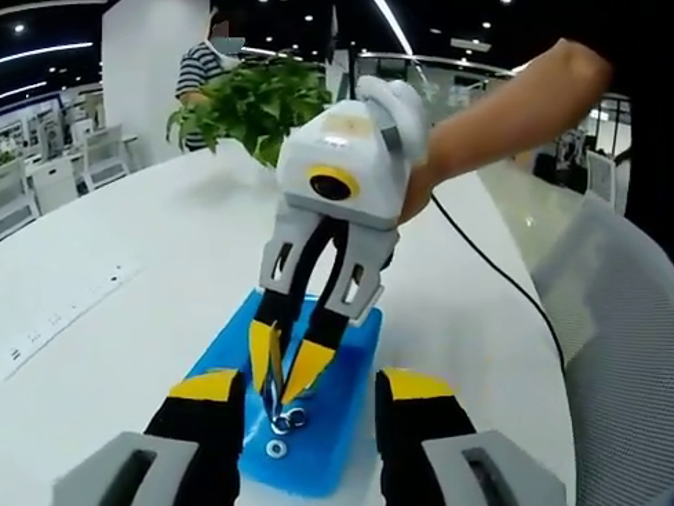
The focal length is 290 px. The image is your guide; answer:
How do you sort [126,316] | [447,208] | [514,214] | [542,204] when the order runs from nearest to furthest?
[126,316] < [447,208] < [514,214] < [542,204]

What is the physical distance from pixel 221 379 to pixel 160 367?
20.0 cm

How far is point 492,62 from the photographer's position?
435.2cm

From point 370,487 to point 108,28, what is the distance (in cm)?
423.5

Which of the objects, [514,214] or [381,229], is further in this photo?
[514,214]

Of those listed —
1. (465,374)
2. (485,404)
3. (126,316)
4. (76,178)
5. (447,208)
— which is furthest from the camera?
(76,178)

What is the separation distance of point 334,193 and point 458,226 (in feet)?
1.418

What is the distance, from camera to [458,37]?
13.215 feet

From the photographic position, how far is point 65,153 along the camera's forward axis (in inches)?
64.44

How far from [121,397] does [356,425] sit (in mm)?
212

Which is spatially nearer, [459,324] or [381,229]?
[381,229]

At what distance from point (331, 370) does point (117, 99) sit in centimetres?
359.2

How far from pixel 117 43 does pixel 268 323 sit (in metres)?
3.807

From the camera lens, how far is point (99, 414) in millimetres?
166

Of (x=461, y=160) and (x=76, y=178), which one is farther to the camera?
(x=76, y=178)

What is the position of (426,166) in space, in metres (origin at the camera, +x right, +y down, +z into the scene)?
(0.072, -0.068, 0.217)

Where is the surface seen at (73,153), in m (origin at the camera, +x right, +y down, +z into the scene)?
(-2.221, -0.834, 1.606)

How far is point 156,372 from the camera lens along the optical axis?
224 millimetres

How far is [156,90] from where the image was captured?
223.7cm

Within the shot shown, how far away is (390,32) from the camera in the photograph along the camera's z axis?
4.230m

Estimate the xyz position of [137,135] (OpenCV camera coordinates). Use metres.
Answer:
(-2.002, -1.185, 2.264)

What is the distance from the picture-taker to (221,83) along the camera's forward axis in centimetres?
57.3

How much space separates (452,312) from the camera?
326 millimetres
